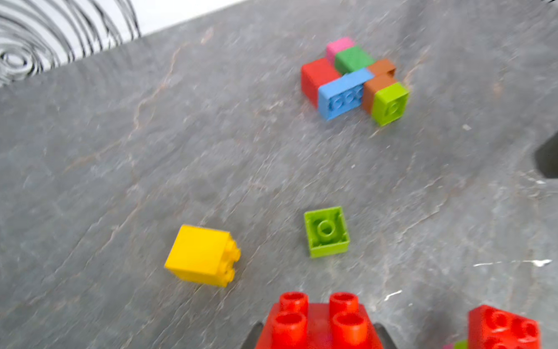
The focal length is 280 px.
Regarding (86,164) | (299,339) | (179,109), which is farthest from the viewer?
(179,109)

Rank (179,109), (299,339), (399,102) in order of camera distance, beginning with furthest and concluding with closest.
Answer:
(179,109) > (399,102) > (299,339)

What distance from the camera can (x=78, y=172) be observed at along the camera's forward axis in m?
0.314

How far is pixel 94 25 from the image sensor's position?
41.8 cm

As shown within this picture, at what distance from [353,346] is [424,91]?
342mm

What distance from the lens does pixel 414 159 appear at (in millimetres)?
279

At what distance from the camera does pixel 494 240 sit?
22.2 cm

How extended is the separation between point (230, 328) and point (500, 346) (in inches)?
6.99

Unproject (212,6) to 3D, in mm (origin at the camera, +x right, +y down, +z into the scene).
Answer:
(-98, -243, 469)

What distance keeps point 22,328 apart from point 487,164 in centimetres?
42.6

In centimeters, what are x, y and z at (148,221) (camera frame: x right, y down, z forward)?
(-11.6, 4.1, 27.3)

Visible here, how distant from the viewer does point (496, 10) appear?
0.417 meters

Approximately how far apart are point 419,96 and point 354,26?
0.161 metres

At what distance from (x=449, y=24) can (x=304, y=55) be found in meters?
0.232

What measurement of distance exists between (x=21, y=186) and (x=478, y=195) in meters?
0.446

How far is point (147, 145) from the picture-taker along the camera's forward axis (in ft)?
1.066

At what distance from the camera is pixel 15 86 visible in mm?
401

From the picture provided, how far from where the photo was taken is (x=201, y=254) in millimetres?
215

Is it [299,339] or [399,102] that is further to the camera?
[399,102]

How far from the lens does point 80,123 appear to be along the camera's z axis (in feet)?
1.160

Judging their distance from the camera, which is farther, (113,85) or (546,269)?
(113,85)

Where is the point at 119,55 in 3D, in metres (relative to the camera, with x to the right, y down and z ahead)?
(-0.210, -0.148, 0.421)

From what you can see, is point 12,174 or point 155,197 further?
point 12,174
